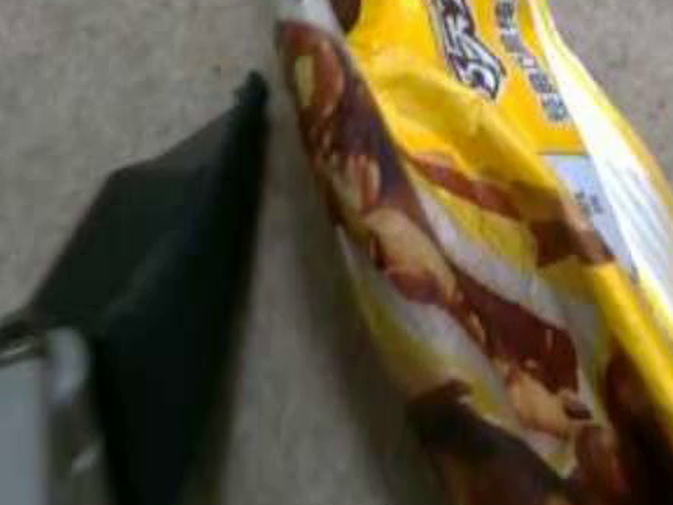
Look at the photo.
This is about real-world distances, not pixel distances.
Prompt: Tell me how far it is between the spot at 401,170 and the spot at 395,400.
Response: around 2.7 cm

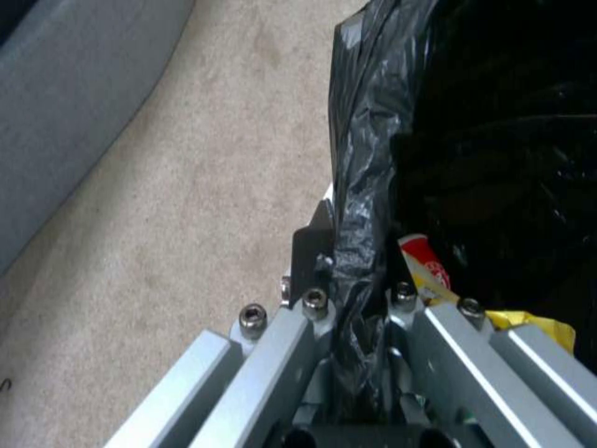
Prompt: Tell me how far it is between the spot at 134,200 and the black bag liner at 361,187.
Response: around 51.4 cm

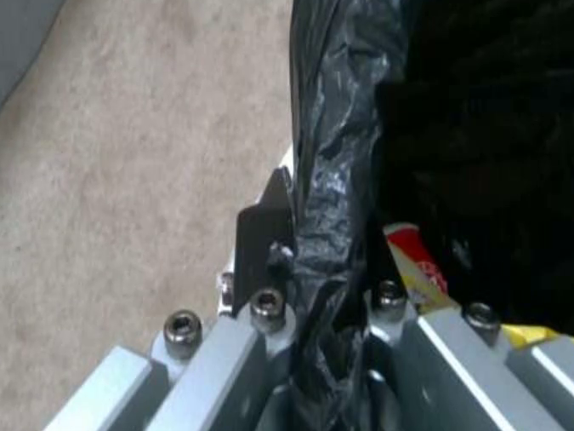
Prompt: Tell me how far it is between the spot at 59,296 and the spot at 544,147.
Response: around 46.2 cm

